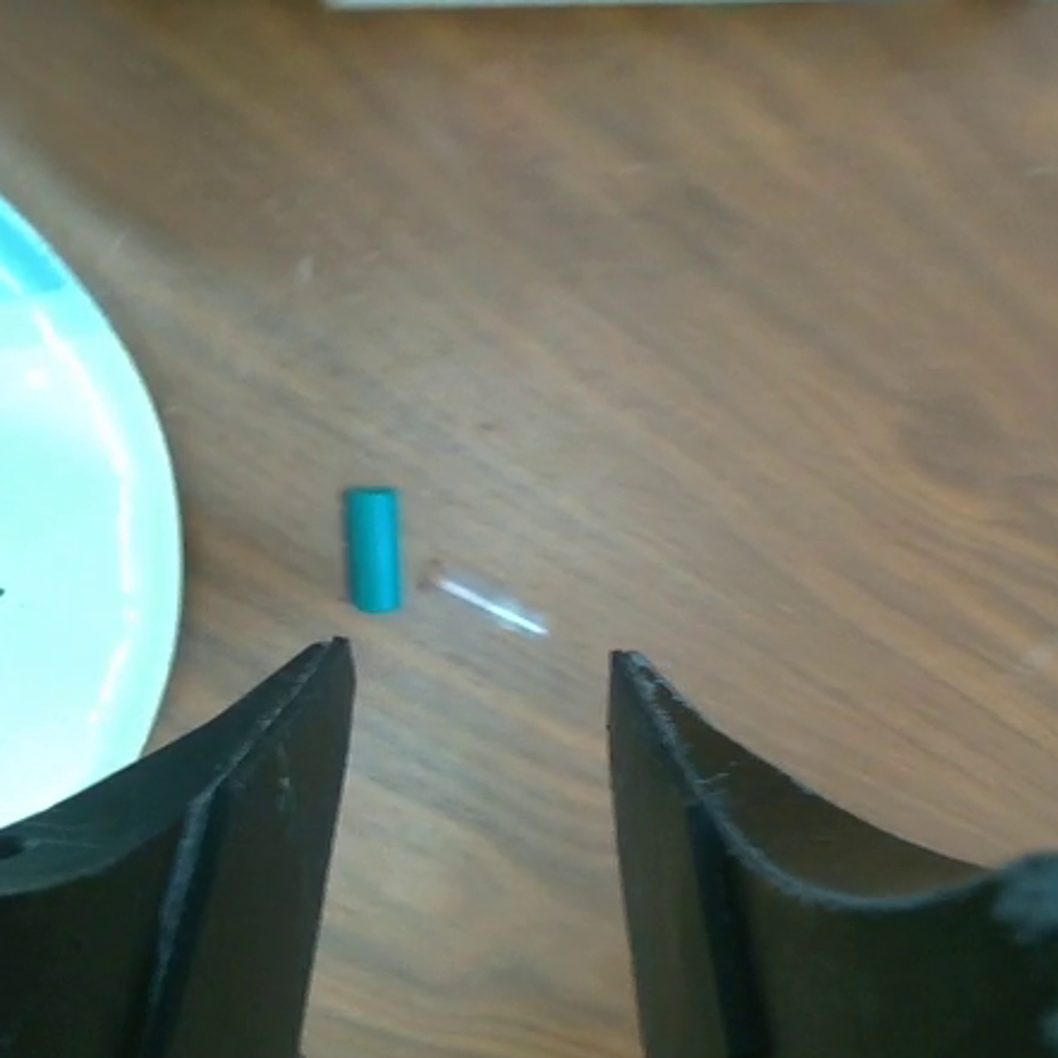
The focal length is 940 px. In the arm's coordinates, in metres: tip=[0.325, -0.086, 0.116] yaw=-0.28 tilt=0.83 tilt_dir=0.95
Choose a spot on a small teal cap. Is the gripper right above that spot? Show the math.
Small teal cap: at (377, 580)
Where the gripper would land: (365, 595)
Error right in the image ≈ 0.003 m
Error up in the image ≈ 0.004 m
Image right, in the arm's axes = (cos(yaw), sin(yaw)) = (cos(-0.28), sin(-0.28)) = (0.961, -0.276)
Image up, in the arm's axes = (-sin(yaw), cos(yaw)) = (0.276, 0.961)
Move = error right × image right + error up × image up = 0.003 × (0.961, -0.276) + 0.004 × (0.276, 0.961) = (0.004, 0.003) m
New position = tip + move = (0.325, -0.086) + (0.004, 0.003) = (0.329, -0.083) m
Distance to move = √(0.004² + 0.003²) = 0.005 m
Lined up (within 0.02 m)? 0.005 < 0.02, so yes
